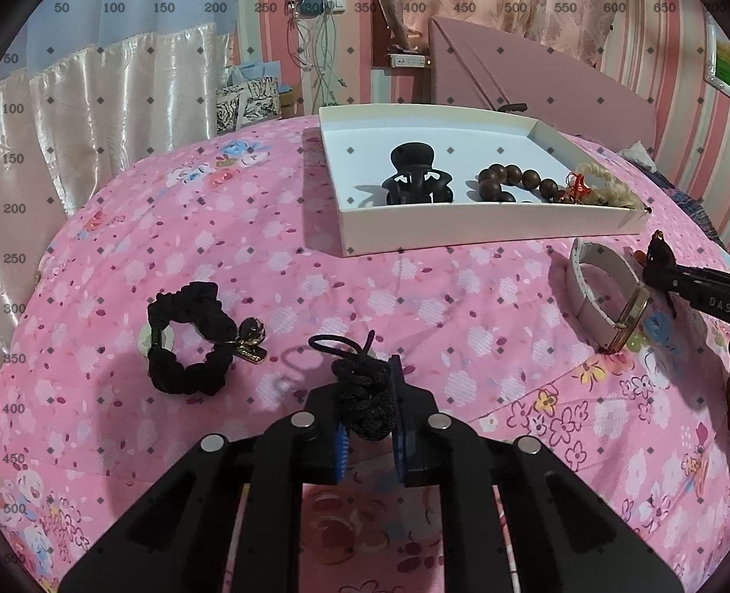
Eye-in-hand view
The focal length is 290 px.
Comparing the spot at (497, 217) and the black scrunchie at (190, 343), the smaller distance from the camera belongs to the black scrunchie at (190, 343).
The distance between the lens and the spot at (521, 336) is 14 centimetres.
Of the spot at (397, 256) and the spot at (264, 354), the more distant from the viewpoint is the spot at (397, 256).
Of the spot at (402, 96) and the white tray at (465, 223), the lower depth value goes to the white tray at (465, 223).
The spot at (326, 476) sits 6 centimetres from the camera.
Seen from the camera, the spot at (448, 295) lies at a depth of 16 centimetres.
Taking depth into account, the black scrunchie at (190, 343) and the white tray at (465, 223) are 17 centimetres apart.
